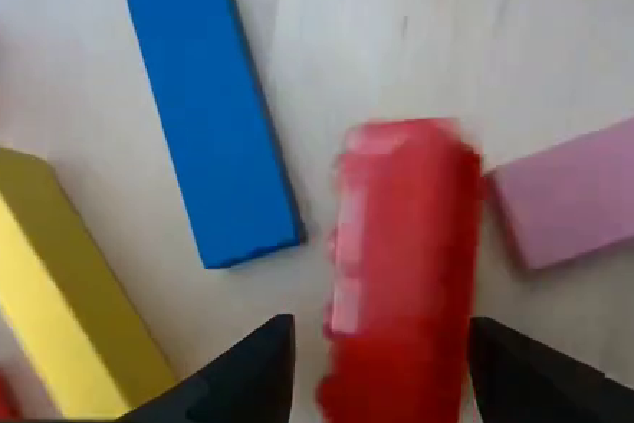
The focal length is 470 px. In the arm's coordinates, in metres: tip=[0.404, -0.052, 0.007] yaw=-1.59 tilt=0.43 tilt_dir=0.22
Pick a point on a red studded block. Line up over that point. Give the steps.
Red studded block: at (398, 281)
Spot straight below the gripper: (370, 337)
Gap right in the picture ≈ 0.006 m
Gap up in the picture ≈ 0.012 m
Picture right, in the arm's axes = (cos(yaw), sin(yaw)) = (cos(-1.59), sin(-1.59)) = (-0.019, -1.000)
Picture up, in the arm's axes = (-sin(yaw), cos(yaw)) = (1.000, -0.019)
Move = gap right × picture right + gap up × picture up = 0.006 × (-0.019, -1.000) + 0.012 × (1.000, -0.019) = (0.012, -0.006) m
New position = tip + move = (0.404, -0.052) + (0.012, -0.006) = (0.416, -0.058) m
Length of the move = √(0.012² + (-0.006)²) = 0.013 m
Lined up already (within 0.02 m)? 0.013 < 0.02, so yes
